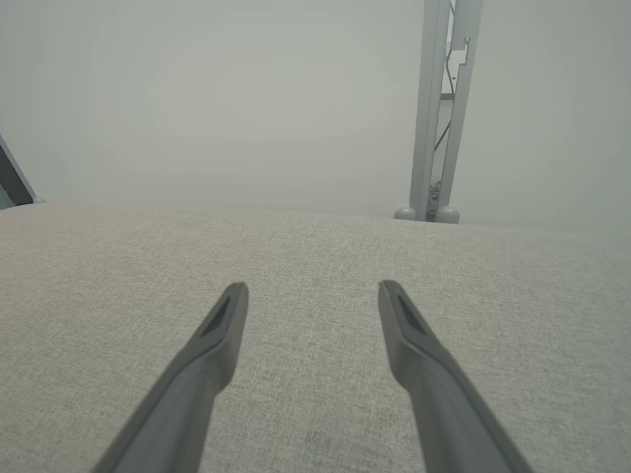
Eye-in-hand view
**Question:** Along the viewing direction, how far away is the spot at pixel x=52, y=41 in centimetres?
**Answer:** 63.7 centimetres

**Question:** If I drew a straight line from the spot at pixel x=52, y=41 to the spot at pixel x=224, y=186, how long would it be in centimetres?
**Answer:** 42.8 centimetres

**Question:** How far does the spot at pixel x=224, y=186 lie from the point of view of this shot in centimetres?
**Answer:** 71.2 centimetres

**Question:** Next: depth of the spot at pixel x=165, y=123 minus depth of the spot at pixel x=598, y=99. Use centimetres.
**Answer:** 20.1 centimetres

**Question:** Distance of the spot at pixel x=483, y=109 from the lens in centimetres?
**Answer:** 52.3 centimetres

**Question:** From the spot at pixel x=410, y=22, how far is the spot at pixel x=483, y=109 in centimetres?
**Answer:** 16.9 centimetres

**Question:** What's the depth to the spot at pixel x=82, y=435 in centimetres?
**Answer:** 15.3 centimetres

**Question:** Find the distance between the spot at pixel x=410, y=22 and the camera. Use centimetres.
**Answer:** 48.7 centimetres

